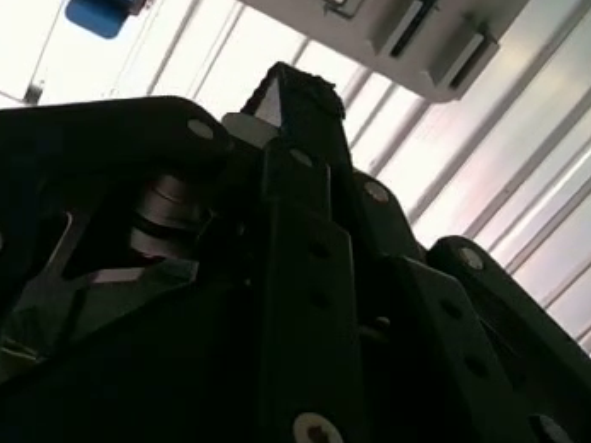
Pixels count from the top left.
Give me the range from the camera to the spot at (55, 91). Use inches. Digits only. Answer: 14.9
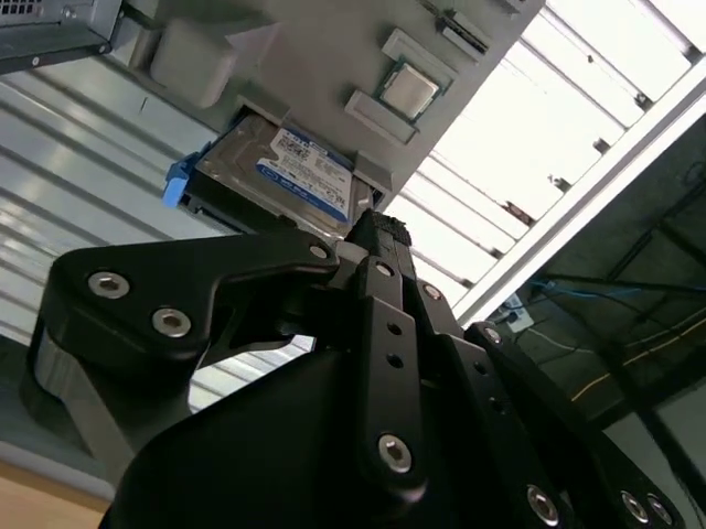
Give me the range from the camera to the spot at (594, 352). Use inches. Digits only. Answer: 59.5
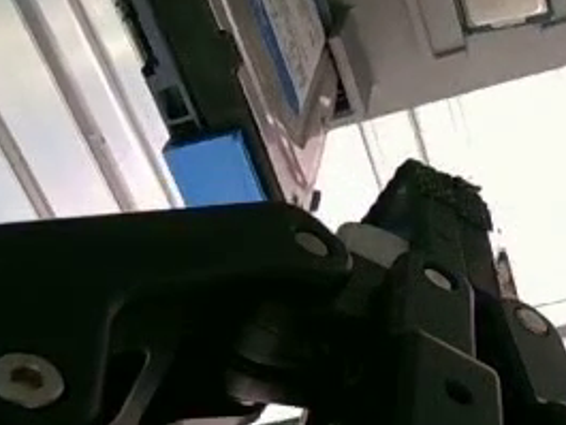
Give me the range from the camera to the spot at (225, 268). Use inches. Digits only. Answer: 4.1
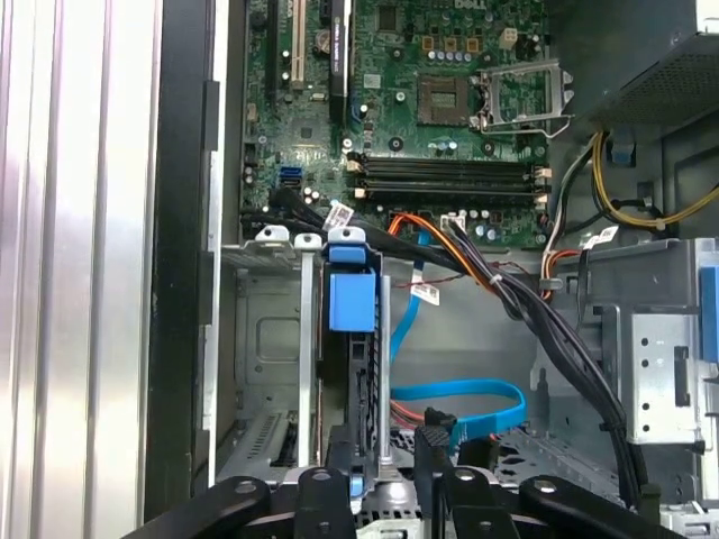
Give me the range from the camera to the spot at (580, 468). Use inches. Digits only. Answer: 10.6
